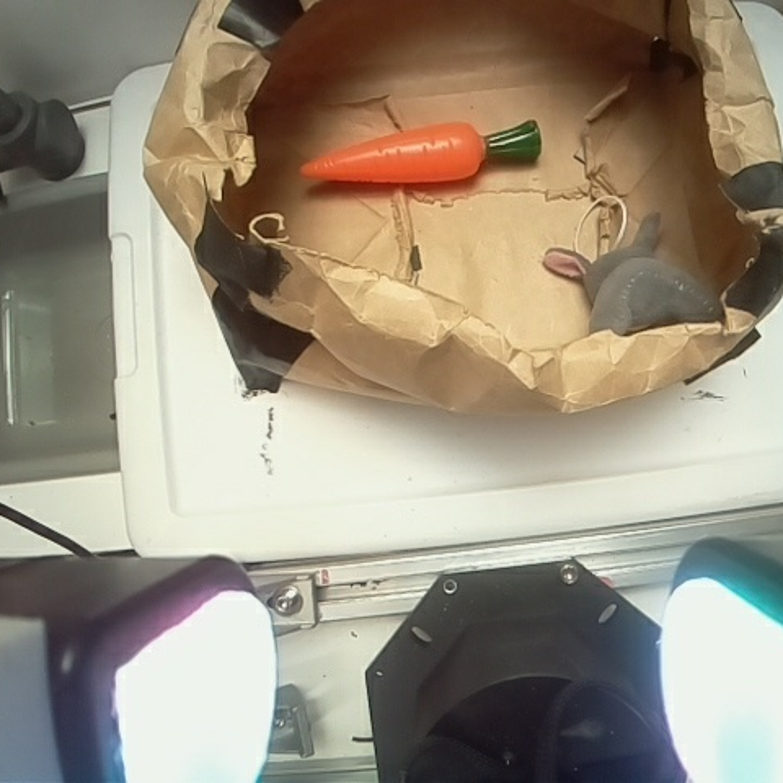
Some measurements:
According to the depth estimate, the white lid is 11.7 in from the camera.
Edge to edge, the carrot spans 1.2 in.
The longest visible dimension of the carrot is 5.0 in.
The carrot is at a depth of 11.2 in.
